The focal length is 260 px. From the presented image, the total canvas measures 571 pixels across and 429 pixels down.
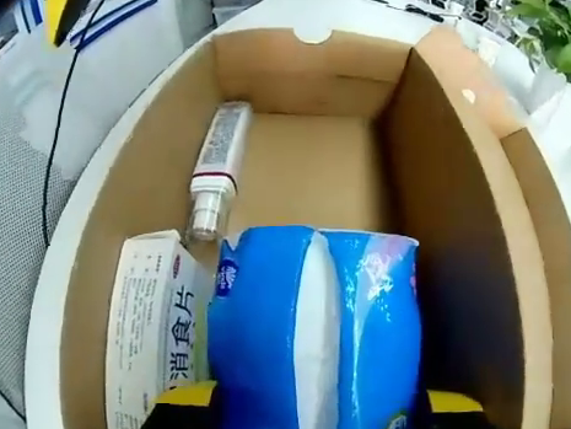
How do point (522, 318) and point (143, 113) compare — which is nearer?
point (522, 318)

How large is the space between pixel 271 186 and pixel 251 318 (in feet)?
0.37

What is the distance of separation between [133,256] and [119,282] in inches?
0.47

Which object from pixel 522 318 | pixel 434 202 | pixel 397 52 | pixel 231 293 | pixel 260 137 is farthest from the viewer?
pixel 260 137

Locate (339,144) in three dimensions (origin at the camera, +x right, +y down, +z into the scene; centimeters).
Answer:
(4.2, -5.9, 20.5)

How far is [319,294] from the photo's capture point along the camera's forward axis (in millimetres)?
88

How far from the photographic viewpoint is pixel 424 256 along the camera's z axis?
0.12 meters

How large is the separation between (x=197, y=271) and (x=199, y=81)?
0.436 feet

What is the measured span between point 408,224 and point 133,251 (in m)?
0.15

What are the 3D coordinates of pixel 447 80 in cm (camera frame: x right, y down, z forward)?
(9.5, -9.2, 12.5)

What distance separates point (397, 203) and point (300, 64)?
0.430 ft

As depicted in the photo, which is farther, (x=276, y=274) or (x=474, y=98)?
(x=474, y=98)

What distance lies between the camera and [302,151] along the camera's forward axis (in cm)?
20.0

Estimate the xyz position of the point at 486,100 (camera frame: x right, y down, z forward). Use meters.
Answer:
(0.176, -0.120, 0.170)

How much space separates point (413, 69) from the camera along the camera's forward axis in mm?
153

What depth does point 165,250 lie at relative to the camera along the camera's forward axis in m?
0.09

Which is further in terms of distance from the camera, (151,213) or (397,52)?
(397,52)

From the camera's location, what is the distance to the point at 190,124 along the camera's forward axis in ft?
0.53

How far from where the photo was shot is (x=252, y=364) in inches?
3.11

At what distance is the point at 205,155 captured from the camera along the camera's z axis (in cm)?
16.6

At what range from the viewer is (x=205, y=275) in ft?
0.41

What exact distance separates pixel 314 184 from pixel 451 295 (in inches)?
4.63

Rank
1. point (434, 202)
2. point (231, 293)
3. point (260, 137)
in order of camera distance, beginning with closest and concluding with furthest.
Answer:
point (231, 293), point (434, 202), point (260, 137)
